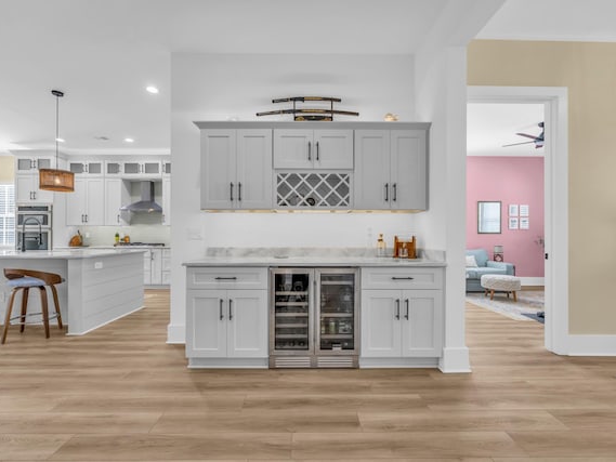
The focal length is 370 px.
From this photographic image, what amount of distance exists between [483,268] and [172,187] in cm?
609

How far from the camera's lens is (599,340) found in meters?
3.64

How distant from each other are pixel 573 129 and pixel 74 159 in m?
8.93

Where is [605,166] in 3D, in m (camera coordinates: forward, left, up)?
(3.67, -2.94, 0.64)

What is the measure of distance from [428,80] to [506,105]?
8.37 ft

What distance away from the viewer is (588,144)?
3670 mm

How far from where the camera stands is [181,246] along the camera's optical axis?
390cm

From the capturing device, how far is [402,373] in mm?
3091

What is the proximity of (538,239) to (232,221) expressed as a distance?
7.42 meters

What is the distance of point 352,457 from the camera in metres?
1.93

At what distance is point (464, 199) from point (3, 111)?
657 cm

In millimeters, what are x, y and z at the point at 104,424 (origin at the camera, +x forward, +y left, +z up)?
(2250, 1249, -1189)

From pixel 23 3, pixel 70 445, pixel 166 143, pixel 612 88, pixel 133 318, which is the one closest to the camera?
pixel 70 445

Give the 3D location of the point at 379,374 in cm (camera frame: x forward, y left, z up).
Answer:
(307, -59, -120)

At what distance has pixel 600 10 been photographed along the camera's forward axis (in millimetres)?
3148

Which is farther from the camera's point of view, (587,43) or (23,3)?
(587,43)

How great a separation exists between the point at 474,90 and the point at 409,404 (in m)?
2.98

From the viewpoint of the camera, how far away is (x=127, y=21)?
327cm

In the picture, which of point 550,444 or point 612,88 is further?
point 612,88

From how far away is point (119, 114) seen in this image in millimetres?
5688

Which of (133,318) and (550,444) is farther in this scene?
(133,318)

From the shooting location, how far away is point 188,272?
10.5ft

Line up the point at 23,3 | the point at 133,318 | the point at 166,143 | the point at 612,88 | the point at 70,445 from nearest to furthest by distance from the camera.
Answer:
the point at 70,445
the point at 23,3
the point at 612,88
the point at 133,318
the point at 166,143
